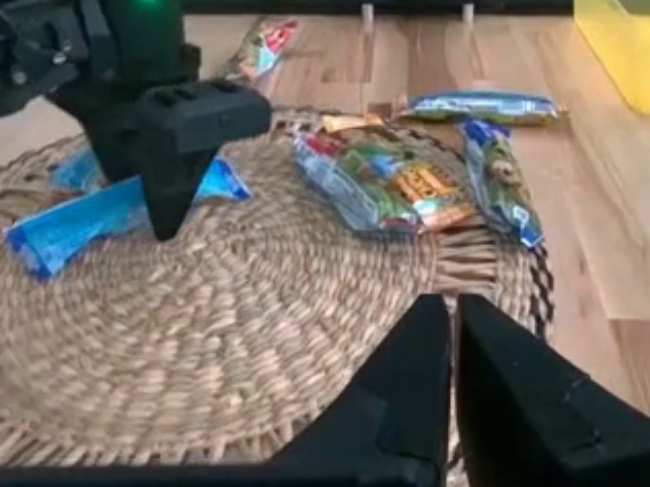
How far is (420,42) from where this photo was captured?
2.167ft

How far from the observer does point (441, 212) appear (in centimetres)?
37.5

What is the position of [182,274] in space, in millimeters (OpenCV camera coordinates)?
(-79, 17, 372)

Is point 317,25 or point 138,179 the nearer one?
point 138,179

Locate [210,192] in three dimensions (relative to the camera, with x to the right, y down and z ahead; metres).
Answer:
(-0.071, -0.034, 0.414)

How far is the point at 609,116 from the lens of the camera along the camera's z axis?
486 mm

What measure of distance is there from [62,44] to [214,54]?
0.36 meters

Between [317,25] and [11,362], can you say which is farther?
[317,25]

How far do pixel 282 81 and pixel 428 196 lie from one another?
0.877 feet

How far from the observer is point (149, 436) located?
0.28 meters

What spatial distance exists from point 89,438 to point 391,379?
0.840 feet

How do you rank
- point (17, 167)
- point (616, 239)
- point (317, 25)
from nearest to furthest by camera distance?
point (616, 239) → point (17, 167) → point (317, 25)

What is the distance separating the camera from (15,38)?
28.8 centimetres

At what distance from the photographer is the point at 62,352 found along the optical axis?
0.33 meters

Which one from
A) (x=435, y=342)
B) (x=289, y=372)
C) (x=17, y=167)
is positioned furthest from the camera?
(x=17, y=167)

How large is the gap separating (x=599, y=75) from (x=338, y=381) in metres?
0.43

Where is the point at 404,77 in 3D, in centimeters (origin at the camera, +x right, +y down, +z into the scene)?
(7.9, -16.3, 58.2)

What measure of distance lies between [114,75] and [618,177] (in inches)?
13.03

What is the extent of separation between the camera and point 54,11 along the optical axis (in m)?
0.30

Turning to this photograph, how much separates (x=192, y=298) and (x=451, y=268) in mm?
145

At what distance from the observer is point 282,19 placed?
0.72 metres

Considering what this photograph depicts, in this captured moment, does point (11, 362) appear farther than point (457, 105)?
No

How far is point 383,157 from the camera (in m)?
0.40
